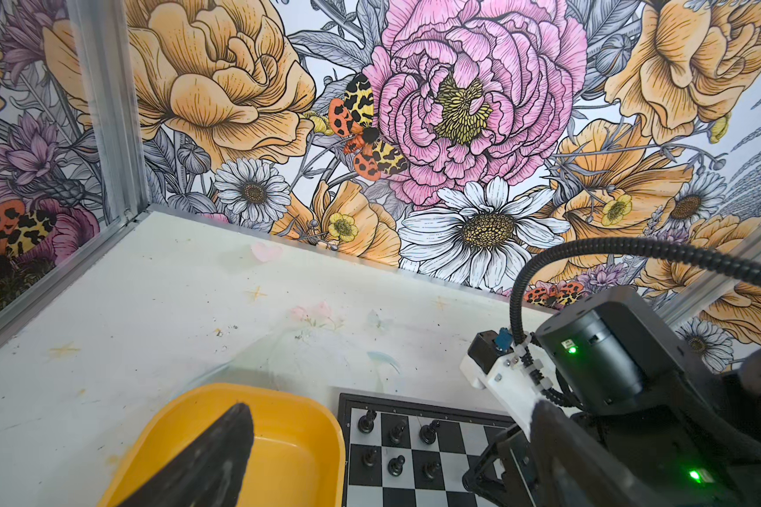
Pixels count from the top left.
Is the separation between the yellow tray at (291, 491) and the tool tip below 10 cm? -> No
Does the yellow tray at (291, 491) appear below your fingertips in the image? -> Yes.
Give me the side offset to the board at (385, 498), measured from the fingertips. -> Seen from the wrist camera, the board is offset from the fingertips by 0.6 cm to the left.
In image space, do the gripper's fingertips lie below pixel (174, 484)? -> No.
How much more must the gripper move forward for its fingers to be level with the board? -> The forward offset of the board from the gripper's fingertips along the gripper's pointing direction is 9.8 cm.
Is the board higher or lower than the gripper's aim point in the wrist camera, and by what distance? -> In the gripper's frame, the board sits relative to its pointing line, up or down, at 24.6 cm down.
